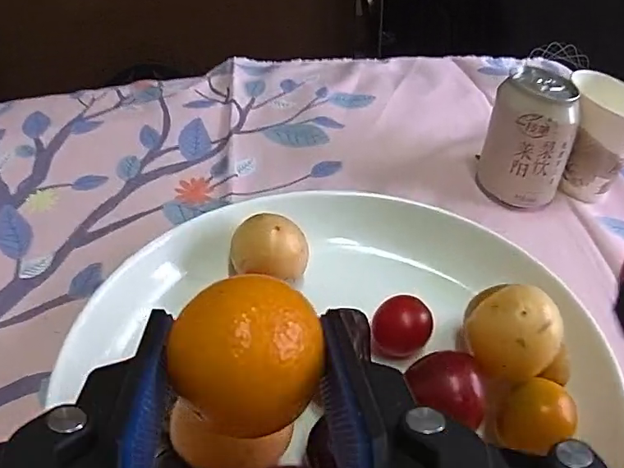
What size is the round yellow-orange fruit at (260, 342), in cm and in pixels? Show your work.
Physical size ≈ 3.4 cm
Opposite edges: (193, 406), (306, 299)
Apparent size = √((306 − 193)² + (406 − 299)²) = 156 px
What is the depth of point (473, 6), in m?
0.941
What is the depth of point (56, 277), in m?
0.281
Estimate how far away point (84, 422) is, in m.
0.076
